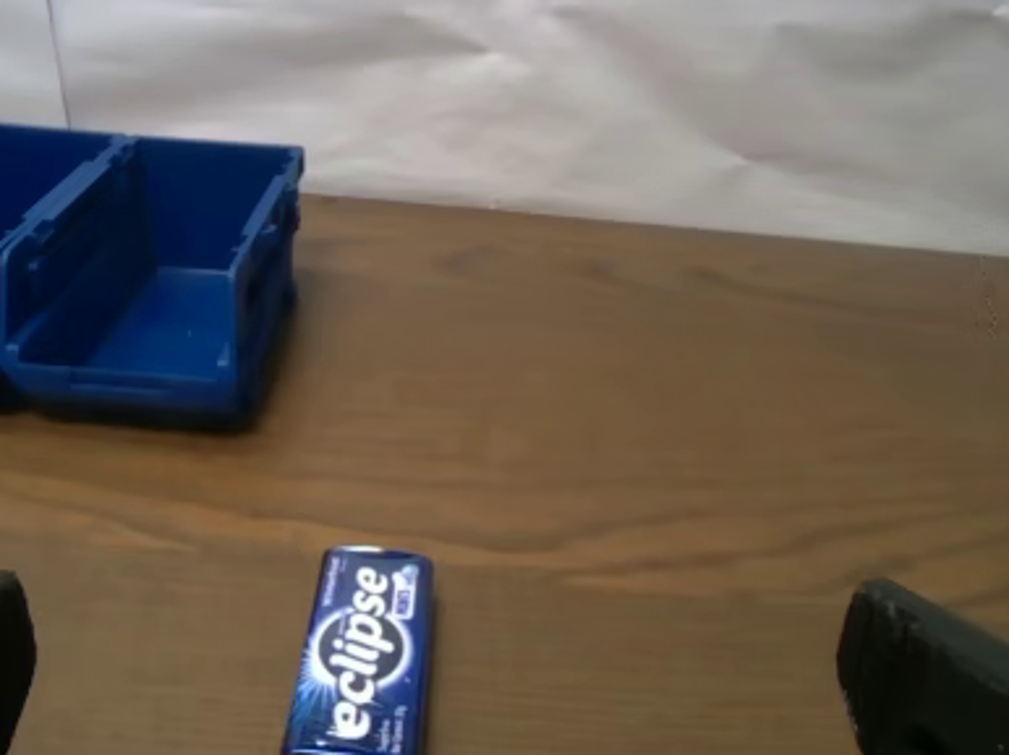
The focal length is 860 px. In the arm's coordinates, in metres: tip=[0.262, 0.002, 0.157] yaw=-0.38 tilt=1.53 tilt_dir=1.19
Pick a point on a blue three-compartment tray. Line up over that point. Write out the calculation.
Blue three-compartment tray: at (48, 259)
Spot straight below the gripper: below the picture
Offset right in the picture ≈ -0.170 m
Offset up in the picture ≈ 0.262 m
Picture right, in the arm's axes = (cos(yaw), sin(yaw)) = (cos(-0.38), sin(-0.38)) = (0.929, -0.371)
Picture up, in the arm's axes = (-sin(yaw), cos(yaw)) = (0.371, 0.929)
Move = offset right · picture right + offset up · picture up = -0.170 · (0.929, -0.371) + 0.262 · (0.371, 0.929) = (-0.061, 0.306) m
Target = tip + move = (0.262, 0.002) + (-0.061, 0.306) = (0.201, 0.308) m
Distance to move = √((-0.061)² + 0.306²) = 0.312 m
Lined up already (within 0.02 m)? 0.312 ≥ 0.02, so no
